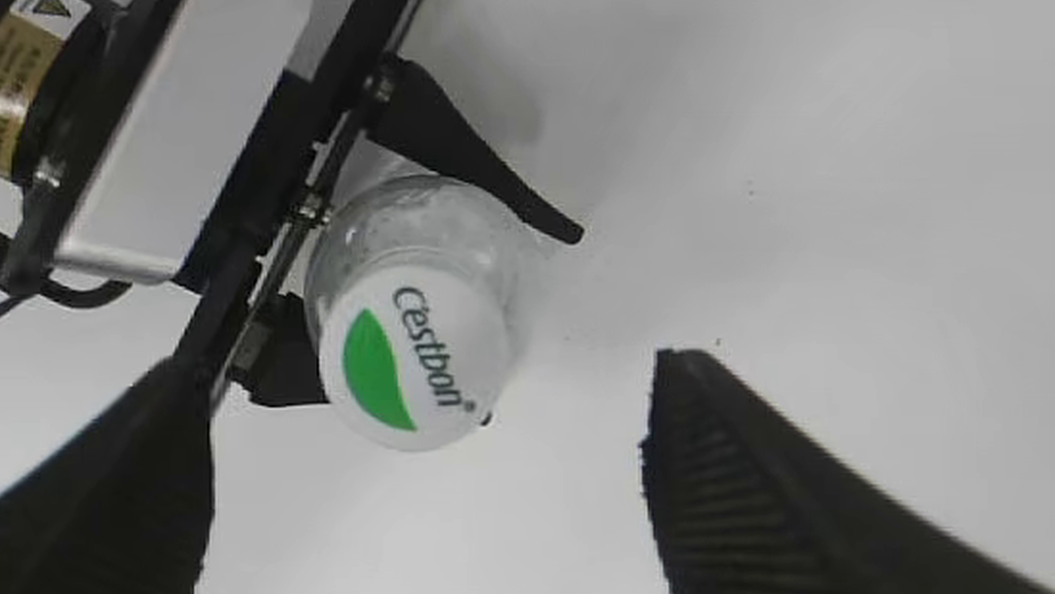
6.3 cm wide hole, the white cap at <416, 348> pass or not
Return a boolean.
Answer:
true
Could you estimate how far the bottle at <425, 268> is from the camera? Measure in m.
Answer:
0.160 m
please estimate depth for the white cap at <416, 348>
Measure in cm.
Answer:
15.8 cm
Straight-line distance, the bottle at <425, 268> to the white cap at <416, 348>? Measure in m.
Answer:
0.014 m
